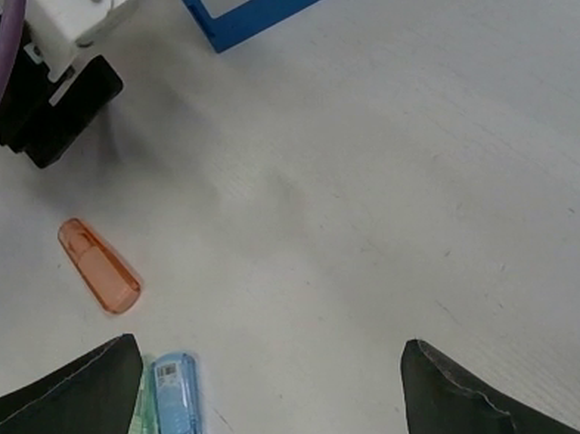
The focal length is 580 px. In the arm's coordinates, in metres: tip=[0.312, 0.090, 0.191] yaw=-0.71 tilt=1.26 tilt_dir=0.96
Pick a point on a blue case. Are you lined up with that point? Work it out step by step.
Blue case: at (177, 425)
Where the gripper would land if lowered straight down: (377, 432)
Error right in the picture ~ -0.112 m
Error up in the picture ~ 0.006 m
Picture right, in the arm's axes = (cos(yaw), sin(yaw)) = (cos(-0.71), sin(-0.71)) = (0.758, -0.652)
Picture up, in the arm's axes = (-sin(yaw), cos(yaw)) = (0.652, 0.758)
Move = error right * picture right + error up * picture up = -0.112 * (0.758, -0.652) + 0.006 * (0.652, 0.758) = (-0.081, 0.078) m
Target = tip + move = (0.312, 0.090) + (-0.081, 0.078) = (0.231, 0.168) m
Length of the move = sqrt((-0.081)**2 + 0.078**2) = 0.112 m
Lined up (within 0.02 m)? 0.112 >= 0.02, so no
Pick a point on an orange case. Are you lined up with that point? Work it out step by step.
Orange case: at (99, 266)
Where the gripper would land if lowered straight down: (377, 432)
Error right in the picture ~ -0.178 m
Error up in the picture ~ 0.111 m
Picture right, in the arm's axes = (cos(yaw), sin(yaw)) = (cos(-0.71), sin(-0.71)) = (0.758, -0.652)
Picture up, in the arm's axes = (-sin(yaw), cos(yaw)) = (0.652, 0.758)
Move = error right * picture right + error up * picture up = -0.178 * (0.758, -0.652) + 0.111 * (0.652, 0.758) = (-0.063, 0.200) m
Target = tip + move = (0.312, 0.090) + (-0.063, 0.200) = (0.249, 0.290) m
Length of the move = sqrt((-0.063)**2 + 0.200**2) = 0.210 m
Lined up (within 0.02 m)? 0.210 >= 0.02, so no
